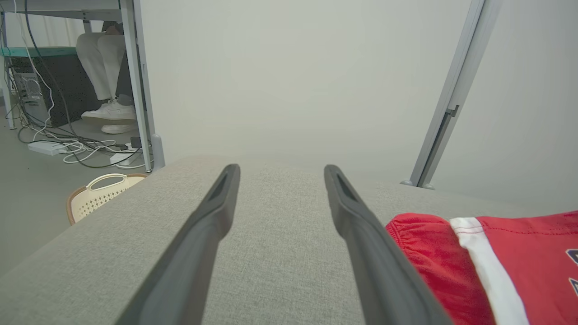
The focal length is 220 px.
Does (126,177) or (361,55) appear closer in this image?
(361,55)

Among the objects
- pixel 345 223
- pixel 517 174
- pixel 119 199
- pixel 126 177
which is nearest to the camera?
pixel 345 223

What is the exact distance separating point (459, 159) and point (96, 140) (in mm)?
1779

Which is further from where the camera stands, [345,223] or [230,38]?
[230,38]

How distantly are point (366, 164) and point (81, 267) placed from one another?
28.16 inches

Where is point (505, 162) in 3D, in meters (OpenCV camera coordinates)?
(0.657, 0.017, 0.643)

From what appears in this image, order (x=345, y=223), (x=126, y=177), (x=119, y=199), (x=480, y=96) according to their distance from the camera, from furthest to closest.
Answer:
(x=126, y=177) → (x=480, y=96) → (x=119, y=199) → (x=345, y=223)

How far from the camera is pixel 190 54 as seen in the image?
723 millimetres

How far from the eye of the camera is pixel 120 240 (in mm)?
261

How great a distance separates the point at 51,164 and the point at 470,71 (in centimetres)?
177.0

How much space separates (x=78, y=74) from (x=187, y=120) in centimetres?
139.5

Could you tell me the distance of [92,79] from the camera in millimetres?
1578

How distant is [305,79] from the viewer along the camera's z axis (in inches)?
26.68

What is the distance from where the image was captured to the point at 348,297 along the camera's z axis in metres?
0.215

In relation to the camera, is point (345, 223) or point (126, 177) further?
point (126, 177)

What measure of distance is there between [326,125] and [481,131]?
449mm

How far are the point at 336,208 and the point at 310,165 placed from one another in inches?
27.80

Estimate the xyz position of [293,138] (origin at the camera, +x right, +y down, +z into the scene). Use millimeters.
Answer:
(16, -65, 764)

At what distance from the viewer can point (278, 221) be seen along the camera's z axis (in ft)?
0.997

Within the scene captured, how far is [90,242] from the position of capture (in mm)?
257

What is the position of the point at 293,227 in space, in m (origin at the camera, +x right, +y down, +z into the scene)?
(0.006, 0.095, 0.298)

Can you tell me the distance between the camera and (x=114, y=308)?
192mm

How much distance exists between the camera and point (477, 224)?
22.0 cm
